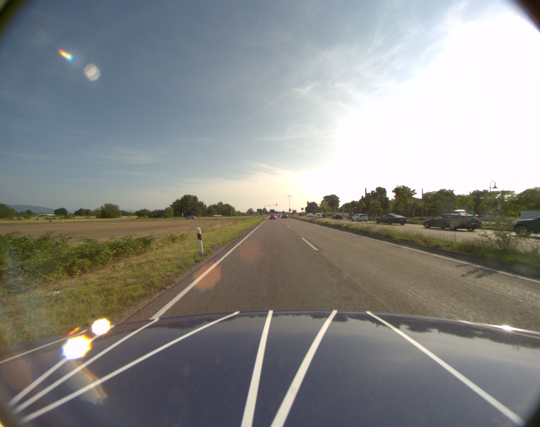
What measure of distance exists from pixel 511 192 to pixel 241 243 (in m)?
84.4

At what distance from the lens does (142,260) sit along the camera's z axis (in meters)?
7.76

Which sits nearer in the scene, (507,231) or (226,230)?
(507,231)

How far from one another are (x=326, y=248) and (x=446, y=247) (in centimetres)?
429

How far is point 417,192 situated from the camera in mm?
32127

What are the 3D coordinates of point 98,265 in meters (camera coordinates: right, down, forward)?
(-6.47, 1.86, 7.10)

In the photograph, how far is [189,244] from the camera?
1173 cm

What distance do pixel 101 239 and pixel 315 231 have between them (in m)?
21.2

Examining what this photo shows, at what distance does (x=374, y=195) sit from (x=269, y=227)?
3841cm

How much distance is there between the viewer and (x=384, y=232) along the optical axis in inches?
422

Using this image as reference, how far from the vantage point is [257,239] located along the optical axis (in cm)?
1260

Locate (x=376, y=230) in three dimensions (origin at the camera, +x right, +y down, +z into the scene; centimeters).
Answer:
(631, 88, 1129)

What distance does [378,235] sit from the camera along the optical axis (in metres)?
10.6

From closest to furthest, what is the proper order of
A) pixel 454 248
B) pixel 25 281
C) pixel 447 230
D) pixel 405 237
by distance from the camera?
1. pixel 25 281
2. pixel 454 248
3. pixel 405 237
4. pixel 447 230

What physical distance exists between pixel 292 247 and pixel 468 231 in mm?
17937

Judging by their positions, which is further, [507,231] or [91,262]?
[91,262]

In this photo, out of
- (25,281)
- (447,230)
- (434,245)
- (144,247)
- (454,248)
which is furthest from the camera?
(447,230)

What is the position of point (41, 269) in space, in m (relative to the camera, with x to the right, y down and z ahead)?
(-6.98, 1.62, 5.77)

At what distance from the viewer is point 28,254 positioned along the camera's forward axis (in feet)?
26.7

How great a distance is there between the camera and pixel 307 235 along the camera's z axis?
44.7 feet

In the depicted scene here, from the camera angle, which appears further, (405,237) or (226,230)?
(226,230)

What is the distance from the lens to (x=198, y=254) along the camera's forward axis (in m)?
8.33

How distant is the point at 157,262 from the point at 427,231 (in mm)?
18563
